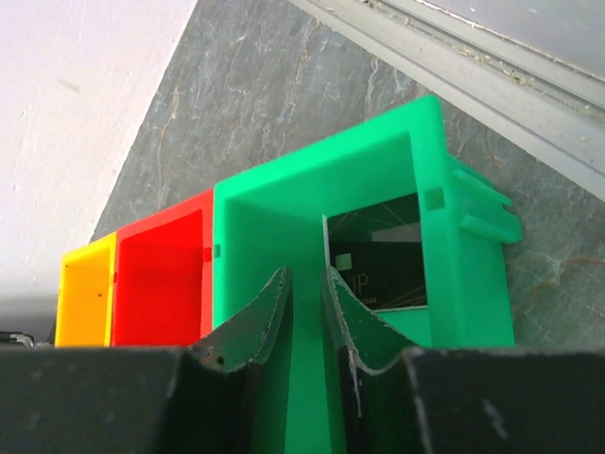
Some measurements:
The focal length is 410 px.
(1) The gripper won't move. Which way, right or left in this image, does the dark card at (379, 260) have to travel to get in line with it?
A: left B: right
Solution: A: left
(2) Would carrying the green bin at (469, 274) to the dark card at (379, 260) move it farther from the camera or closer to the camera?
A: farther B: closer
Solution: A: farther
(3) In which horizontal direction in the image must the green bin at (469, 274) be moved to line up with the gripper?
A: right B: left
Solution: B: left
